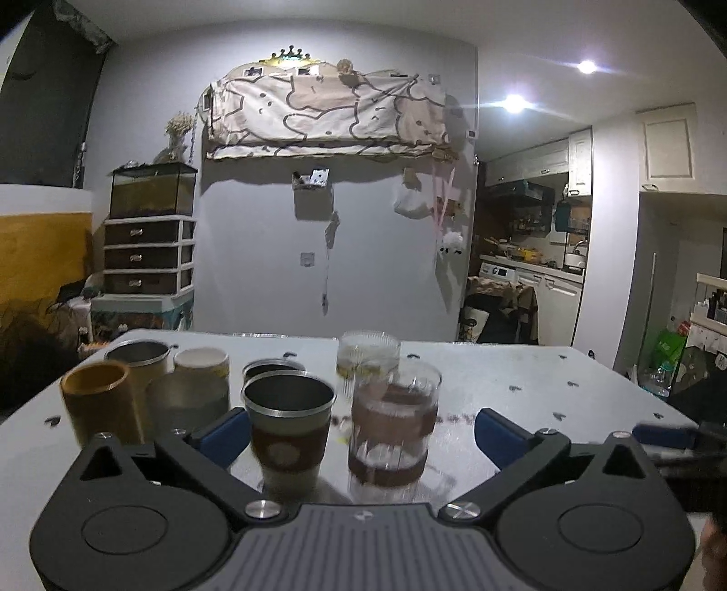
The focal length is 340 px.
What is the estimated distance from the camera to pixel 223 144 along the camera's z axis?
1.101 m

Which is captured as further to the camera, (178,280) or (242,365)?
(178,280)

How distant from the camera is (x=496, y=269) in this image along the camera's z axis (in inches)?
120.84

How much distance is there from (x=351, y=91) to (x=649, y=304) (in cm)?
187.1

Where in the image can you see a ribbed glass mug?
(368, 353)

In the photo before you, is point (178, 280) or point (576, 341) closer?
point (178, 280)

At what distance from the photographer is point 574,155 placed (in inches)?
72.91

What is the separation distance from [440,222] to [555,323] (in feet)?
4.796

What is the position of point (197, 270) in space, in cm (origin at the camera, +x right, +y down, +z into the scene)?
(-68.6, -25.2, 127.2)

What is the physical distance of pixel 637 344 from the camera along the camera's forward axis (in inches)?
61.49

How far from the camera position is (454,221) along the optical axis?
4.363 ft

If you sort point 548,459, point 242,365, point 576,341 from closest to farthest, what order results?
1. point 548,459
2. point 242,365
3. point 576,341

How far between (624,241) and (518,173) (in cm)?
155.6

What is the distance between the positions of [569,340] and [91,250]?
2.844 meters

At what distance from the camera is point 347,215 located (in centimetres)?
129.0

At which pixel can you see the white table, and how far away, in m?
(545, 386), 0.602 m

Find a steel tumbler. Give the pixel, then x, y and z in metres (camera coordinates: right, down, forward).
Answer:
[136, 357], at (-0.268, 0.030, 0.335)

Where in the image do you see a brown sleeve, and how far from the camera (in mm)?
(289,442), 270 mm

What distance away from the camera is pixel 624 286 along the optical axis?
4.989 feet

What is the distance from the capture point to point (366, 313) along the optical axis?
1.410 meters

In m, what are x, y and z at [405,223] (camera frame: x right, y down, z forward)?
(0.171, -0.438, 1.323)

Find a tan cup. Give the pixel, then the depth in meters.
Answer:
[98,403], 0.208 meters
